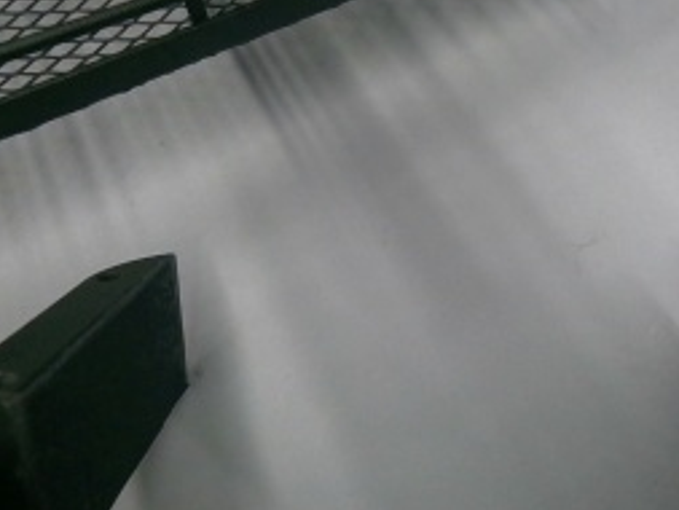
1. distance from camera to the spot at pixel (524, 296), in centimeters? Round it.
10 cm.
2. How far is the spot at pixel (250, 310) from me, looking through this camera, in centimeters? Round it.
10 cm.
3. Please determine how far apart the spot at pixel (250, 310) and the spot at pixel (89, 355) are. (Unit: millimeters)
42 mm.
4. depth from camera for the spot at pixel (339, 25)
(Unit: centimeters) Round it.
13 cm.
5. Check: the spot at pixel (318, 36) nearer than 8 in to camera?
Yes.
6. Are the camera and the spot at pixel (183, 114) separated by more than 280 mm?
No.
